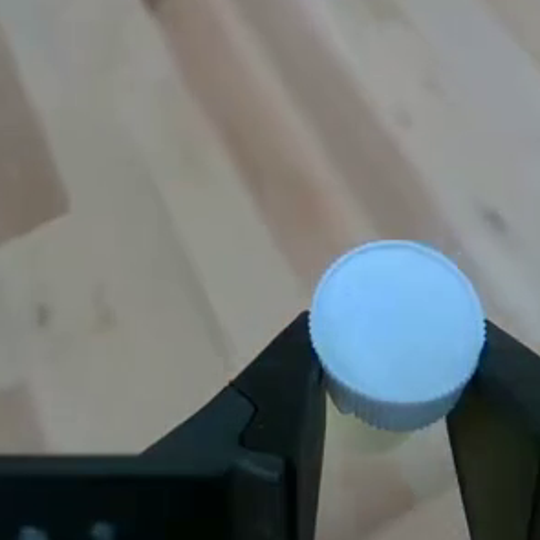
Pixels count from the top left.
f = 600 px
<question>Tell me how far into the scene the small white-capped bottle sits, measured from the camera. Answer in centimetres. Reply in plain English.</question>
<answer>The camera sees the small white-capped bottle at a depth of 8.4 cm.</answer>
<question>Across, is the small white-capped bottle bigger than 4 cm?</question>
<answer>No</answer>
